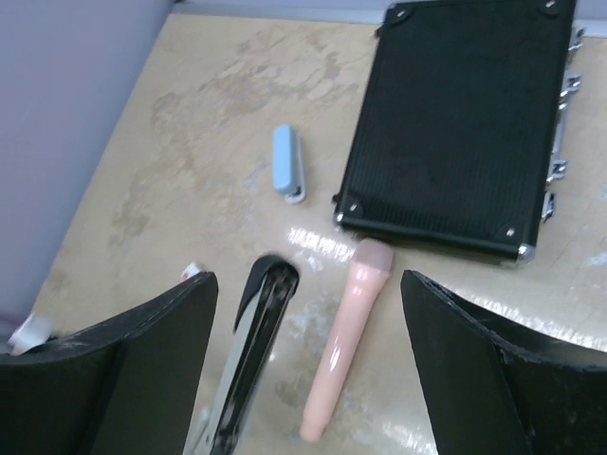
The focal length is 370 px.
[INFO] the stapler at (272, 282) offset from gripper (L/R): 2.3 cm to the left.
[INFO] depth at the stapler at (272, 282): 23.4 cm.
